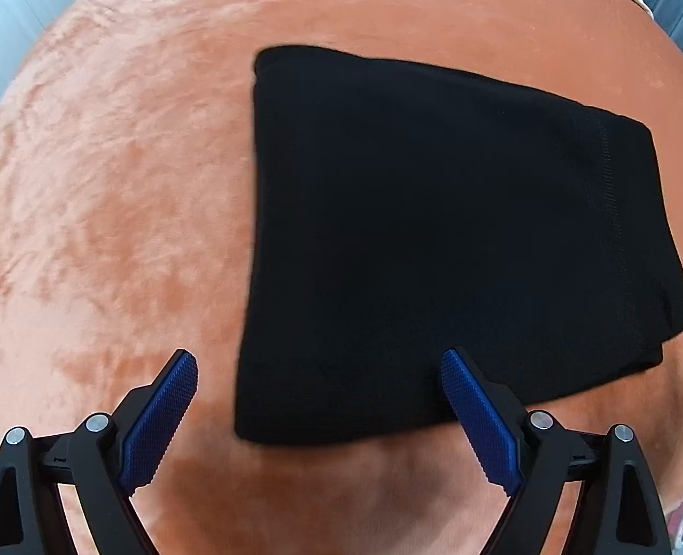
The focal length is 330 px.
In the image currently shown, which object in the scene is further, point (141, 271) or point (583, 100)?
point (583, 100)

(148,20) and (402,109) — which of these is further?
(148,20)

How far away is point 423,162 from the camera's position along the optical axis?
187 millimetres

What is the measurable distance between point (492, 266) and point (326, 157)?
0.378ft

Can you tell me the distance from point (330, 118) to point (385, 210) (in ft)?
0.233

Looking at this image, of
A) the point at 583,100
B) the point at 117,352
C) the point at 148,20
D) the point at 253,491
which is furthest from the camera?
the point at 148,20

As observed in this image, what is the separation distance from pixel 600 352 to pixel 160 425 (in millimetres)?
240

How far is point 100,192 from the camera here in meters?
0.201

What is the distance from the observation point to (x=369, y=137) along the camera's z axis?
18.9cm

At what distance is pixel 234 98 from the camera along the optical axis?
22.6 centimetres

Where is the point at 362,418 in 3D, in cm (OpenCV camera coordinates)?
(1.1, 7.0, 15.5)

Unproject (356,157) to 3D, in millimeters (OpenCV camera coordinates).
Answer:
(9, -70, 186)

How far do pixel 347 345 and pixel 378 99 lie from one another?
6.12 inches

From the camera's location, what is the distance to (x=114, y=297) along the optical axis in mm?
179

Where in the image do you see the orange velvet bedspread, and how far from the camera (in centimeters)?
(104, 171), 20.7 centimeters

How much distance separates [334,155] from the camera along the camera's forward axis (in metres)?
0.186

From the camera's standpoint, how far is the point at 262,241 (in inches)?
7.17

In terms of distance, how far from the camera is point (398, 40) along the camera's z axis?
25.2cm
